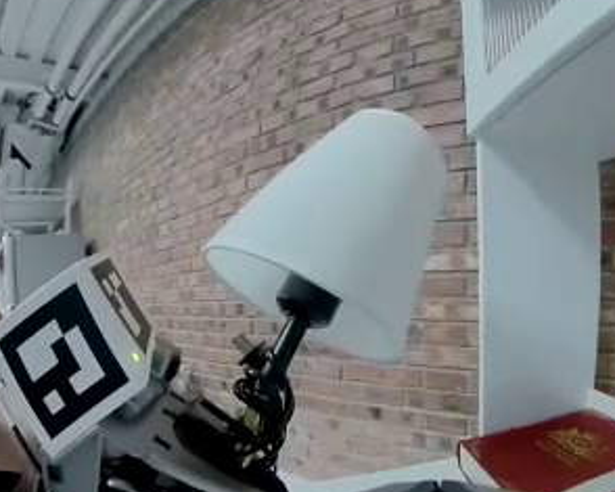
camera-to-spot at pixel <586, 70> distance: 221 mm
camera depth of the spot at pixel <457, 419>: 614 mm
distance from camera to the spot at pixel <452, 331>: 644 mm
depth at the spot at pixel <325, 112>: 949 mm
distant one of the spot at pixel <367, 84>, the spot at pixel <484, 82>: the spot at pixel <367, 84>
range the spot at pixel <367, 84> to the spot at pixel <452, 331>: 691 mm
